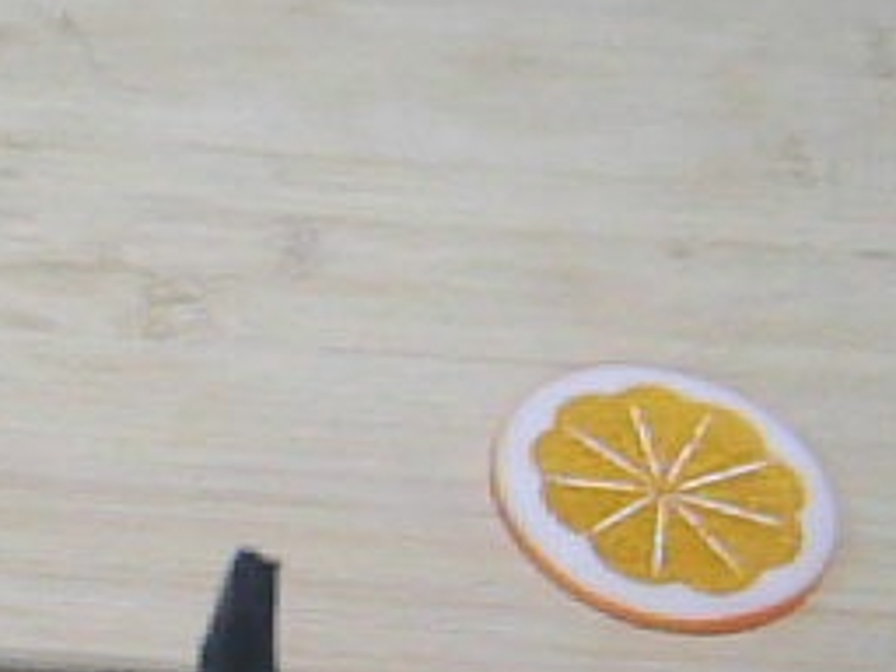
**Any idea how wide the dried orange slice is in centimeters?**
5.8

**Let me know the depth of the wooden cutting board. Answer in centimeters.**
34.6

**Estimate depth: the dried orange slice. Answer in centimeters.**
29.7

